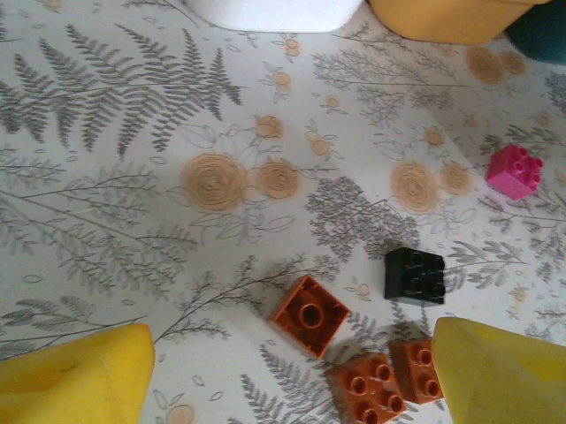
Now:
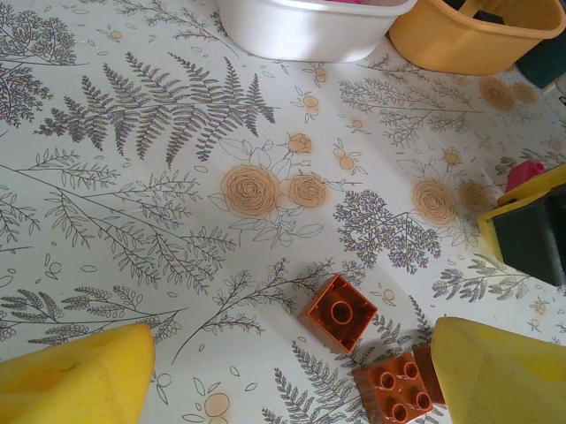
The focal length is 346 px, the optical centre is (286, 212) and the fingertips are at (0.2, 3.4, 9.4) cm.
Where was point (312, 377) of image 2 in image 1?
[282, 381]
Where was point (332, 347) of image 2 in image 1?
[302, 351]
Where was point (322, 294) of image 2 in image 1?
[290, 297]
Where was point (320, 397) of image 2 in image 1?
[290, 402]
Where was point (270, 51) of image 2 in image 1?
[235, 21]
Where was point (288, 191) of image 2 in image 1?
[256, 181]
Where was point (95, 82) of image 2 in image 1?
[31, 62]
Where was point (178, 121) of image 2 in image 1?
[130, 106]
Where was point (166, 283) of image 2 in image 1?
[121, 290]
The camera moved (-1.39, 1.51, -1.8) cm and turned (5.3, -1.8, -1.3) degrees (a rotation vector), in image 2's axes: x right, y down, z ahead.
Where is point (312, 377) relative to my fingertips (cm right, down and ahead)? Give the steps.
Match in image 1: (282, 381)
Lens distortion: small
Without the rotation = (282, 381) rotated by (-5.3, 1.8, 1.3) degrees = (289, 423)
Parallax in y = 423 − 377 = 46 px
Pixels from centre = 423 − 212 = 211 px
Depth = (focal length × move down − pixels from centre × move ahead) ÷ parallax = (346 × 1.51 − 211 × (-1.8)) ÷ 46 = (522.46 − (-379.8)) ÷ 46 = 902.26 ÷ 46 = 19.6 cm
Right of the camera = (x − centre x) × depth ÷ focal length = (312 − 286) × 19.6 ÷ 346 = 1.5 cm
Down from the camera = (y − centre y) × depth ÷ focal length = (377 − 212) × 19.6 ÷ 346 = 9.3 cm
Offset = (right, down, depth) − fingertips = (1.5, 9.3, 19.6) − (0.2, 3.4, 9.4) = (1.3, 5.9, 10.2) cm
Would closing now pinch that exact spot? no
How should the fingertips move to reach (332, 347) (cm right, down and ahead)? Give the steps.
Match in image 1: (302, 351)
Lens distortion: small
Without the rotation = (302, 351) rotated by (-5.3, 1.8, 1.3) degrees = (310, 390)
Parallax in y = 390 − 347 = 43 px
Pixels from centre = 390 − 212 = 178 px
Depth = (focal length × move down − pixels from centre × move ahead) ÷ parallax = (346 × 1.51 − 178 × (-1.8)) ÷ 43 = (522.46 − (-320.4)) ÷ 43 = 842.86 ÷ 43 = 19.6 cm
Right of the camera = (x − centre x) × depth ÷ focal length = (332 − 286) × 19.6 ÷ 346 = 2.6 cm
Down from the camera = (y − centre y) × depth ÷ focal length = (347 − 212) × 19.6 ÷ 346 = 7.6 cm
Offset = (right, down, depth) − fingertips = (2.6, 7.6, 19.6) − (0.2, 3.4, 9.4) = (2.4, 4.2, 10.2) cm
Would closing now pinch that exact spot? no
